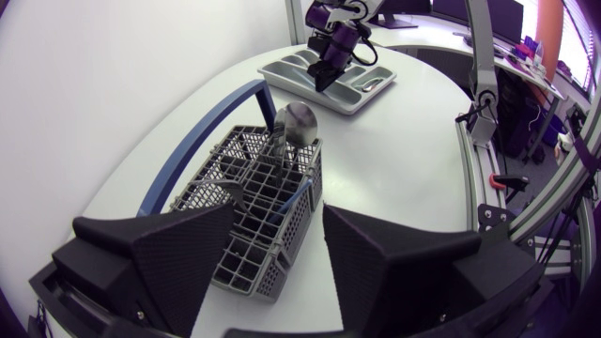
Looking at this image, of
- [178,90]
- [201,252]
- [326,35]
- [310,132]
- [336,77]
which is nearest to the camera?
[201,252]

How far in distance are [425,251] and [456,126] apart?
0.558 m

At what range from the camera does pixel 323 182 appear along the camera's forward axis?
383 millimetres

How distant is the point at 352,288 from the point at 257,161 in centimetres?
22.8

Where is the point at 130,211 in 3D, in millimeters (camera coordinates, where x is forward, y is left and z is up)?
(383, 383, -138)

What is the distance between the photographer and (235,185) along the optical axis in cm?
19.3

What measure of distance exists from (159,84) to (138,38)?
0.610 ft

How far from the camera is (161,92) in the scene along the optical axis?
24.86 inches

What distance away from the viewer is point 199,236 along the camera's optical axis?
2.78 inches

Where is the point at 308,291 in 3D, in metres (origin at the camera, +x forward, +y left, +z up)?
(0.253, -0.023, -0.194)

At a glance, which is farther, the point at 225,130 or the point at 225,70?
the point at 225,70

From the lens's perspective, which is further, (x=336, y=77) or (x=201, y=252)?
(x=336, y=77)

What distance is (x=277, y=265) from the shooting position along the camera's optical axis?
21.6 cm

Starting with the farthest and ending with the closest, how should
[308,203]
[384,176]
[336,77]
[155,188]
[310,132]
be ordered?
[336,77] → [384,176] → [308,203] → [310,132] → [155,188]

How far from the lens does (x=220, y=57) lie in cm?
83.9

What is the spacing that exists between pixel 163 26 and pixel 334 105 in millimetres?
639

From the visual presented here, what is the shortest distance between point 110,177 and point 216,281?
0.577m

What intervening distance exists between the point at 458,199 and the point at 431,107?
298 mm

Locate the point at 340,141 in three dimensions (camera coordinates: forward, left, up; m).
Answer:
(0.449, -0.105, 0.026)

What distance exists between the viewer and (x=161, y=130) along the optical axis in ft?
1.938

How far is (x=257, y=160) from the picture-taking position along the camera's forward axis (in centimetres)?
27.6

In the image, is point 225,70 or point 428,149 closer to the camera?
point 428,149

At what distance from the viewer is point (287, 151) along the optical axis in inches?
10.73
